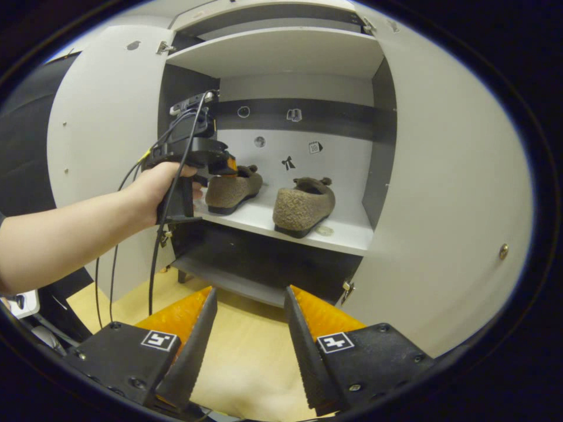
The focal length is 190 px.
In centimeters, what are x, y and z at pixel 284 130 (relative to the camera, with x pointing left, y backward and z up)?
(-1.7, -51.8, 27.3)

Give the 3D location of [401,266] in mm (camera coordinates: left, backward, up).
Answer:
(-138, -172, -68)

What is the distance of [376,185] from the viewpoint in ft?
1.252

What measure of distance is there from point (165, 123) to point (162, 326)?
1.541 ft

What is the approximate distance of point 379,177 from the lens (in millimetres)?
363

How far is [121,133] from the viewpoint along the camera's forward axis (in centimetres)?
23.6

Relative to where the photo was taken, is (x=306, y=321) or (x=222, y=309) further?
(x=222, y=309)

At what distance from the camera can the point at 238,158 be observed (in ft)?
1.949

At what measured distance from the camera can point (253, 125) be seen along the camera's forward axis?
535 mm

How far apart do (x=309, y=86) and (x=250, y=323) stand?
0.777 metres

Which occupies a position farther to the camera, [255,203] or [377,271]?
[255,203]

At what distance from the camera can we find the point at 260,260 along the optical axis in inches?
20.11

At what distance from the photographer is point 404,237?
185 millimetres

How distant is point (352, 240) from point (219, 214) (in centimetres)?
26.3

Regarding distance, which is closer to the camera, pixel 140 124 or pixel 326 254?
pixel 140 124

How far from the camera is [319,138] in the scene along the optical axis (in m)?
0.501

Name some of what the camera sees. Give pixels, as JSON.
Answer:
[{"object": "shoe cabinet", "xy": [280, 50]}]

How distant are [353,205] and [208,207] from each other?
1.248ft
